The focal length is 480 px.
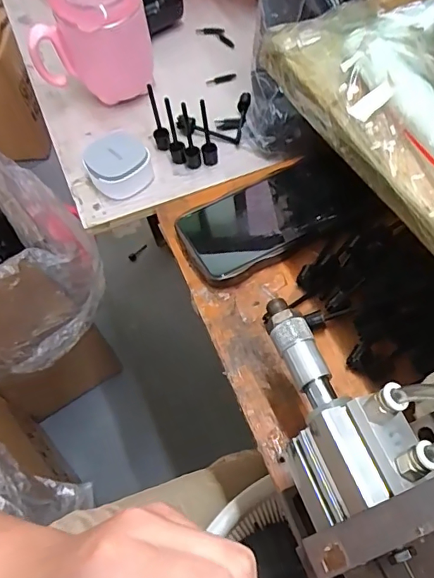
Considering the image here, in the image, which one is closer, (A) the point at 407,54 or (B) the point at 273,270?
(A) the point at 407,54

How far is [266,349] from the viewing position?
359 mm

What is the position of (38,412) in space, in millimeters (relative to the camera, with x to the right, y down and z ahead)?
(-392, 283, 1078)

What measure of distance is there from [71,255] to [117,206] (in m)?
0.400

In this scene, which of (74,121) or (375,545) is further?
(74,121)

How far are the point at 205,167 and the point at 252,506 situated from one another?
343 mm

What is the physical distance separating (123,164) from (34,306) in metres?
0.467

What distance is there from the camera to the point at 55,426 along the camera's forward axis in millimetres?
1122

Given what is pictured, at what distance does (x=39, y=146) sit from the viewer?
63.29 inches

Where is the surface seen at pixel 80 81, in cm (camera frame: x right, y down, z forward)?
(-13.1, -19.9, 51.9)

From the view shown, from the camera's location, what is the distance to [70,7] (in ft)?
1.551

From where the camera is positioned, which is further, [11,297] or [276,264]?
[11,297]

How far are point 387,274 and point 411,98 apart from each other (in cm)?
14.2

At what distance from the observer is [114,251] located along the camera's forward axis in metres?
1.365

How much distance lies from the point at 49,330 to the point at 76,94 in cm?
46.6

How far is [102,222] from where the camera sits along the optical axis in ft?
1.499

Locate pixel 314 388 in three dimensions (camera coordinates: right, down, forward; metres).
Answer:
(0.057, 0.059, 0.268)

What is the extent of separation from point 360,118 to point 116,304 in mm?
1082

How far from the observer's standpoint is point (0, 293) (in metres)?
0.780

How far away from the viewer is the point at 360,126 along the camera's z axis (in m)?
0.272

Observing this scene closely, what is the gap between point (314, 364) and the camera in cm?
27.4

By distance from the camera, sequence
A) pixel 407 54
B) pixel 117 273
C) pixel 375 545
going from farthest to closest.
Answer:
pixel 117 273, pixel 407 54, pixel 375 545

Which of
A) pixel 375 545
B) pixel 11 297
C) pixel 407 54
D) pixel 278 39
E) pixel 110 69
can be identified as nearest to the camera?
pixel 375 545
